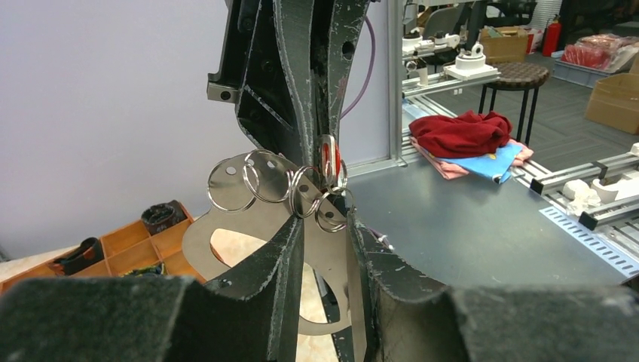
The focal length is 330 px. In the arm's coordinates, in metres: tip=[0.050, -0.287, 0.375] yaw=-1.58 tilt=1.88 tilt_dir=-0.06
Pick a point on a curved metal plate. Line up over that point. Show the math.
Curved metal plate: at (258, 222)
Where the gripper would land: below the picture
Error right in the picture ≈ -0.036 m
Error up in the picture ≈ 0.015 m
Picture right, in the arm's axes = (cos(yaw), sin(yaw)) = (cos(-1.58), sin(-1.58)) = (-0.009, -1.000)
Picture up, in the arm's axes = (-sin(yaw), cos(yaw)) = (1.000, -0.009)
Move = error right · picture right + error up · picture up = -0.036 · (-0.009, -1.000) + 0.015 · (1.000, -0.009) = (0.015, 0.036) m
Target = tip + move = (0.050, -0.287) + (0.015, 0.036) = (0.065, -0.251) m
Length of the move = √(0.015² + 0.036²) = 0.039 m
Lined up before moving (within 0.02 m)? 0.039 ≥ 0.02, so no
